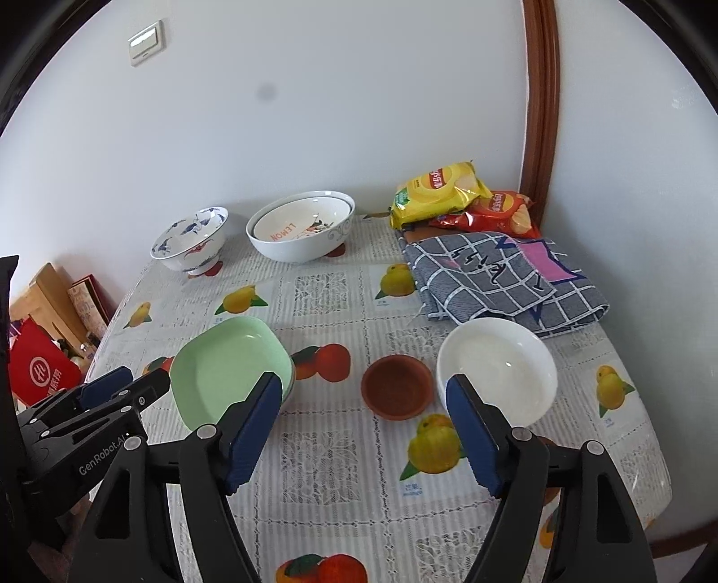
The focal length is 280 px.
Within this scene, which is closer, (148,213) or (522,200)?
(522,200)

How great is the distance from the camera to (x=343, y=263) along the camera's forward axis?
449mm

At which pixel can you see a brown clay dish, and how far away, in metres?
(397, 386), 0.275 metres

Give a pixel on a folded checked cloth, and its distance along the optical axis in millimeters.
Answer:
(507, 278), 351 millimeters

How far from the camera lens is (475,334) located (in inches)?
10.50

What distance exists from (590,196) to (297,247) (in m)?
0.57

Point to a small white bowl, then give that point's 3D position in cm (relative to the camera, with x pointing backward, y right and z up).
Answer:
[498,368], at (-26.0, 14.0, -6.5)

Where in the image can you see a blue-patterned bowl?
(191,245)

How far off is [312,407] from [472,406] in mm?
228

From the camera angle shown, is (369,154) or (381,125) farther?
(369,154)

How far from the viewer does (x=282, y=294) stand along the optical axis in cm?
40.5

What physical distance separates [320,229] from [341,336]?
254 millimetres

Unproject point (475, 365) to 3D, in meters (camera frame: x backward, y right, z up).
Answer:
(-0.264, 0.113, -0.061)

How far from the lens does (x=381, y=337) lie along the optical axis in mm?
336

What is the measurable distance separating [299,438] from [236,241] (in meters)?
0.46

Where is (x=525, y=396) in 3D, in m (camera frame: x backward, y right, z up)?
(-0.231, 0.159, -0.090)

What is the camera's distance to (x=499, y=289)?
1.105 feet

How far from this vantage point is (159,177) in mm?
447

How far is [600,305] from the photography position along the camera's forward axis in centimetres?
26.9

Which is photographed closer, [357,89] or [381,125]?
[357,89]

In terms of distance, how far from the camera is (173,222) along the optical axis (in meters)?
0.53
